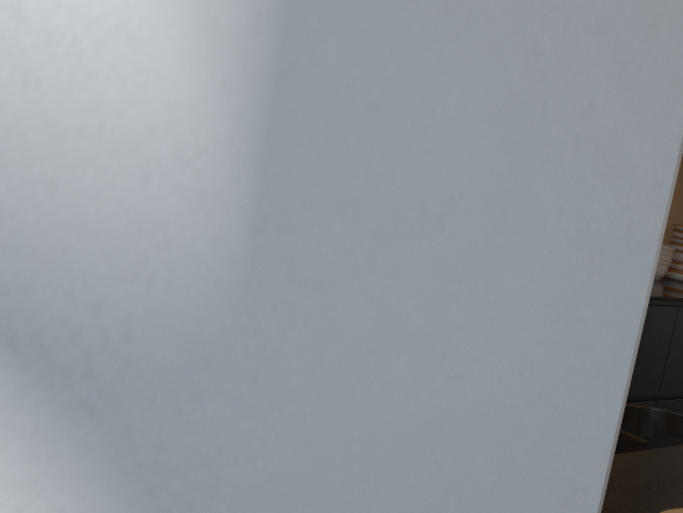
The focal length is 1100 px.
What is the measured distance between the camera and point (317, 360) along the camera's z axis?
8.2 inches

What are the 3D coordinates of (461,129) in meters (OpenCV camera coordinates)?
(0.02, -0.03, 0.22)

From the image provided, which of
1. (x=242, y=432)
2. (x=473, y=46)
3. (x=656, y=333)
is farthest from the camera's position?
(x=656, y=333)

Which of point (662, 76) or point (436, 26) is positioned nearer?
point (436, 26)

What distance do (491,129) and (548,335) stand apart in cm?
5

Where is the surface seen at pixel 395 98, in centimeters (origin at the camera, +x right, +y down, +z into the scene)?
(1, -3, 21)

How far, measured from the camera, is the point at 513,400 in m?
0.25

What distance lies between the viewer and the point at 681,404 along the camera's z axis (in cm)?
466

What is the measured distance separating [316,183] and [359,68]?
0.02 metres

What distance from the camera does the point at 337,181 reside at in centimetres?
20

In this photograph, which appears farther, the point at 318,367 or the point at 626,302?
the point at 626,302

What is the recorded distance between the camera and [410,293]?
222 millimetres

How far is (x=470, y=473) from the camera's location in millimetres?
247

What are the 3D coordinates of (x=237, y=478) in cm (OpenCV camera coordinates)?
(-2, 4, 20)

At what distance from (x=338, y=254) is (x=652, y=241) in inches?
4.2

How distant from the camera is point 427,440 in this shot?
23 centimetres

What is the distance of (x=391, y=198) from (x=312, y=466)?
0.18ft

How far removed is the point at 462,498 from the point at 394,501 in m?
0.02

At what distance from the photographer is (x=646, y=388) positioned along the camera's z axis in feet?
14.6

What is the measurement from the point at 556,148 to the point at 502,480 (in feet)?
0.26

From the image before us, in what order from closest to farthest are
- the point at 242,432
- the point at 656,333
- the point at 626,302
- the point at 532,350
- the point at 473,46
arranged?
1. the point at 242,432
2. the point at 473,46
3. the point at 532,350
4. the point at 626,302
5. the point at 656,333

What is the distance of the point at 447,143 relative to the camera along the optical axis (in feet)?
0.73

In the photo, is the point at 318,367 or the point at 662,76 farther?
the point at 662,76
